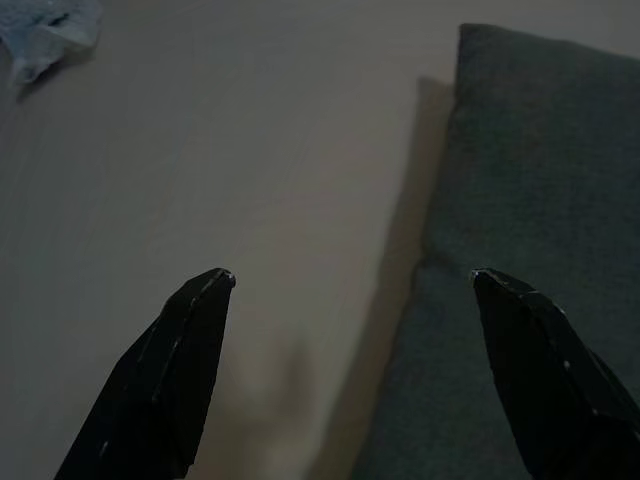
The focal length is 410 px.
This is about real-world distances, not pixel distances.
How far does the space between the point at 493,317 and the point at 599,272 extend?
0.165m

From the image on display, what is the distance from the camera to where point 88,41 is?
0.560 meters

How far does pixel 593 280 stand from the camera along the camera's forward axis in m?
0.219

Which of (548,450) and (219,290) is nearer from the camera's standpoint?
(548,450)

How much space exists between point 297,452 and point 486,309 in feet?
0.690

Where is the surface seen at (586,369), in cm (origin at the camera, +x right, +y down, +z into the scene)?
(4.6, 2.3, 7.1)

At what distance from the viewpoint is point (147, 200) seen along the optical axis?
1.308ft

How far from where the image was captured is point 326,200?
374 millimetres

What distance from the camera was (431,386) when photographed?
206 millimetres

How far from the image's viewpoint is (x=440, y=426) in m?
0.196

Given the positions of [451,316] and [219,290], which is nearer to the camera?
[219,290]

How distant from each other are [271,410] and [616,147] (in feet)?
0.941

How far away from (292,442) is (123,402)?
230mm

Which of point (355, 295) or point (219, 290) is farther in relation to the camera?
point (355, 295)

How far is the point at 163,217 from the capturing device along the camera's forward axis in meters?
0.385

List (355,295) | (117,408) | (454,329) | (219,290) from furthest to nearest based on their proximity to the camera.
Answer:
(355,295) → (454,329) → (219,290) → (117,408)

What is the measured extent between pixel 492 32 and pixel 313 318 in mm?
266

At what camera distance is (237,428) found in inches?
10.85

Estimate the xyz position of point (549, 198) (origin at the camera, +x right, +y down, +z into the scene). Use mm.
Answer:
(139, -24, 247)

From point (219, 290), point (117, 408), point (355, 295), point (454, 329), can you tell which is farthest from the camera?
point (355, 295)

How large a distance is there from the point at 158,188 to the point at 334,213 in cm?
17.9

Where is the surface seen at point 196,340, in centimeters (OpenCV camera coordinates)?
(-2.6, 2.1, 8.5)

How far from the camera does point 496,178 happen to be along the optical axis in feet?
0.854
